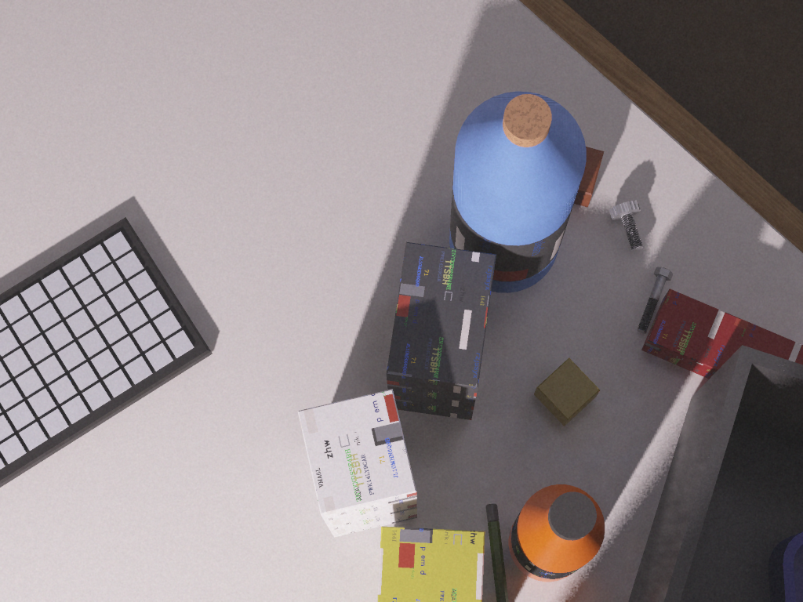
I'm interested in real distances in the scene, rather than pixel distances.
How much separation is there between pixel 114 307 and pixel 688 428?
0.46m

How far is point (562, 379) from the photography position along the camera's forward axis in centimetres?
133.5

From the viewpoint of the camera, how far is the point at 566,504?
1119mm

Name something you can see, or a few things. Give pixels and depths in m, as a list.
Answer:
- box [440,330]: 1.220 m
- bolt [628,221]: 1.380 m

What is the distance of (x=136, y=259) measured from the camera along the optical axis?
1377 millimetres

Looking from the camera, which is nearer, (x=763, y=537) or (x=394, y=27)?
(x=763, y=537)

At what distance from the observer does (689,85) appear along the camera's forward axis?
226.0 cm

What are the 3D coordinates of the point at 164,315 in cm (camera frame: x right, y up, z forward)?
(-18.6, -1.1, 136.7)

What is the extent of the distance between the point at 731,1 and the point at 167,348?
90.6 centimetres

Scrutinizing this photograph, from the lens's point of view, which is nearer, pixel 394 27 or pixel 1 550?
pixel 1 550

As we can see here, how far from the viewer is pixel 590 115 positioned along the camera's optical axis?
1.42 m

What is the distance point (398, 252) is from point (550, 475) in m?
0.21

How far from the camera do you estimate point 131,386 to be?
1358 mm

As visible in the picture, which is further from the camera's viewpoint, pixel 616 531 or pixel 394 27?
pixel 394 27

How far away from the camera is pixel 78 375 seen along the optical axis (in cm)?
135.7

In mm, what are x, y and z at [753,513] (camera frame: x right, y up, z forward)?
(272, -163, 1343)

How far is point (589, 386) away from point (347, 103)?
306mm

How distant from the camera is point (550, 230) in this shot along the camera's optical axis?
1222 mm
